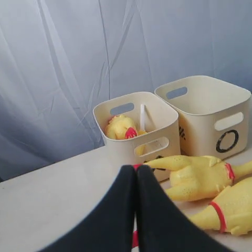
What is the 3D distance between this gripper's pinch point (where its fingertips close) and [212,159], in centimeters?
46.4

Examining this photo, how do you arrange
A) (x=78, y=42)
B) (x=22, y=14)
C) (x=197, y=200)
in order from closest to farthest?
(x=197, y=200) < (x=22, y=14) < (x=78, y=42)

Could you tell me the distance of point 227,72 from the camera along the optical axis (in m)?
1.021

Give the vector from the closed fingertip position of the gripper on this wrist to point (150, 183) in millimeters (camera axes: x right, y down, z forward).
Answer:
(4, -5, -23)

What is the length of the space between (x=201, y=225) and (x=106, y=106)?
0.417m

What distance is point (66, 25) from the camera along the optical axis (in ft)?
2.535

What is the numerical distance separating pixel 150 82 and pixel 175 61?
118 mm

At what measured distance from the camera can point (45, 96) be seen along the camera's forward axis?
2.839 ft

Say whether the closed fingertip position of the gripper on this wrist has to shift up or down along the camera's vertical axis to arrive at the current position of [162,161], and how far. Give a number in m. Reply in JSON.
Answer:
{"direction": "down", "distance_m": 0.045}

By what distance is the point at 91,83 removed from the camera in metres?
0.875

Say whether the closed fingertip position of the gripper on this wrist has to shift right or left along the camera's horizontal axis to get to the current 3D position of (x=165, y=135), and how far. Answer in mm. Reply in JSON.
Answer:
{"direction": "right", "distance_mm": 80}

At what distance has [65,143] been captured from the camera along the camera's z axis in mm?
974

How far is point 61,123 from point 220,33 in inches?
26.12

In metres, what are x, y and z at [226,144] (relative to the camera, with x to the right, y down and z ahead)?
(0.240, 0.044, 0.616)

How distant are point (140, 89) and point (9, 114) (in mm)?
459

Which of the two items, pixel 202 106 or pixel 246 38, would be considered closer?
pixel 202 106

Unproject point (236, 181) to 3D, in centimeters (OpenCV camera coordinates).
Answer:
(23.7, 12.0, 55.8)

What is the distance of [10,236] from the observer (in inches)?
22.46

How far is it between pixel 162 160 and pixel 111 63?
0.454 m

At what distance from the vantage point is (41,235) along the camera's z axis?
55.5 centimetres

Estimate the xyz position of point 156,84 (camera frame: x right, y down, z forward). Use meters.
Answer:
(0.114, -0.153, 0.951)

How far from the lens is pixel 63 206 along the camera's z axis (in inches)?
24.22

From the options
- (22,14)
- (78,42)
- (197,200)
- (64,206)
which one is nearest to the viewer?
(197,200)

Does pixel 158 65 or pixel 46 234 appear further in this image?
pixel 158 65

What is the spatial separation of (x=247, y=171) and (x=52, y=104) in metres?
0.630

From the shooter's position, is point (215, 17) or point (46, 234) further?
point (215, 17)

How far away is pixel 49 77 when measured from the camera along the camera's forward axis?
2.741ft
